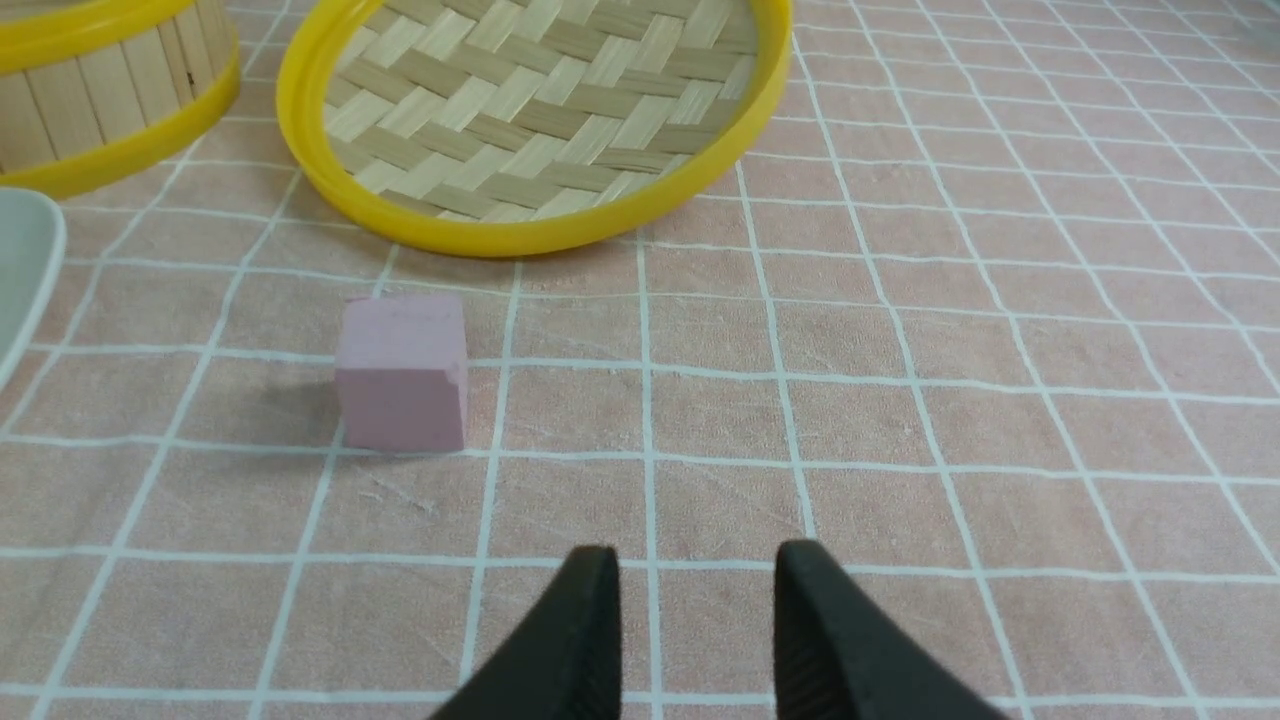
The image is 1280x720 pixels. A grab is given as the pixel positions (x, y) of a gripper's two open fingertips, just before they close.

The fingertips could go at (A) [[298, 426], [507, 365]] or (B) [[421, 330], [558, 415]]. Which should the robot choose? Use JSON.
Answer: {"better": "A", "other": "slips"}

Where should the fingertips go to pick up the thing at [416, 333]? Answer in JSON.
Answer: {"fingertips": [[314, 396], [501, 391]]}

